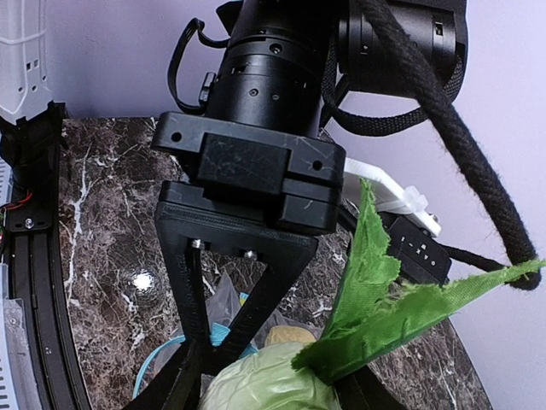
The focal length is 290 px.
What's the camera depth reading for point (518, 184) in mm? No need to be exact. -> 455
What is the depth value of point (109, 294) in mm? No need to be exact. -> 327
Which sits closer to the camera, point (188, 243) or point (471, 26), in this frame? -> point (188, 243)
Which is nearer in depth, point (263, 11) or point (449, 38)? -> point (449, 38)
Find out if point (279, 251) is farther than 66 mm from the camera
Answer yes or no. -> yes
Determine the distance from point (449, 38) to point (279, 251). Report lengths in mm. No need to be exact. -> 124
